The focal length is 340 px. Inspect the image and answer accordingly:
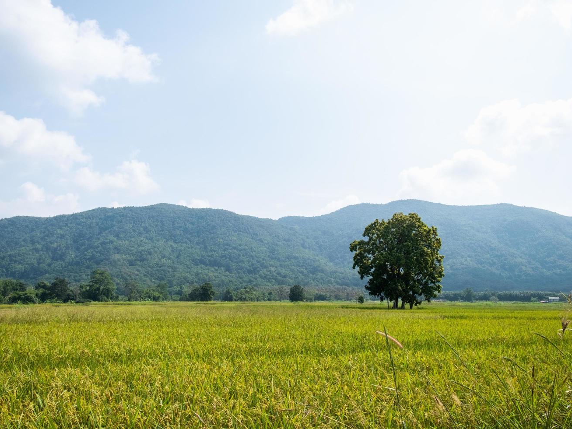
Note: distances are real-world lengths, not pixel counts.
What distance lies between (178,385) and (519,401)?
3.70 metres

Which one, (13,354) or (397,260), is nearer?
(13,354)

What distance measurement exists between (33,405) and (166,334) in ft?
24.3

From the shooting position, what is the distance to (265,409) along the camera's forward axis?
137 inches

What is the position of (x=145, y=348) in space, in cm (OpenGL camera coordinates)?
(-320, -307, -762)

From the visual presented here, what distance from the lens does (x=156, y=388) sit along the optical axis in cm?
410

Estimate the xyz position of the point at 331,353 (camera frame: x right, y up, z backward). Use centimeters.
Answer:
(100, -307, -744)

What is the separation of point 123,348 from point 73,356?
1088 mm

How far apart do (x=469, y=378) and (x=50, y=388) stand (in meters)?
5.69

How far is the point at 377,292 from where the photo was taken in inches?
1726

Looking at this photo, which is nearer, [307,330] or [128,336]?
[128,336]

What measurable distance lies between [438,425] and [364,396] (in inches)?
34.1

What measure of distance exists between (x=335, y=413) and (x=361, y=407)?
29 cm

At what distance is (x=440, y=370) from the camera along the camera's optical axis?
5391mm

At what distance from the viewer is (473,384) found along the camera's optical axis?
14.4 feet

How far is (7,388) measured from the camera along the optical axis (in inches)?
163

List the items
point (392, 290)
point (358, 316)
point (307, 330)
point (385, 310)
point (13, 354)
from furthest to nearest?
point (392, 290), point (385, 310), point (358, 316), point (307, 330), point (13, 354)

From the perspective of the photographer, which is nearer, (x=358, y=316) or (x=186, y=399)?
(x=186, y=399)

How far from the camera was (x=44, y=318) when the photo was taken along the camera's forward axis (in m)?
16.3

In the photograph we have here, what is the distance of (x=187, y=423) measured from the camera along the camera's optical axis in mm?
3163

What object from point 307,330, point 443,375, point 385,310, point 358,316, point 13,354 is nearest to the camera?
point 443,375

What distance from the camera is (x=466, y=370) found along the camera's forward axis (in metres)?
5.48

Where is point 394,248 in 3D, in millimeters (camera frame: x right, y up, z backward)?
(13669, -4469, -42981)
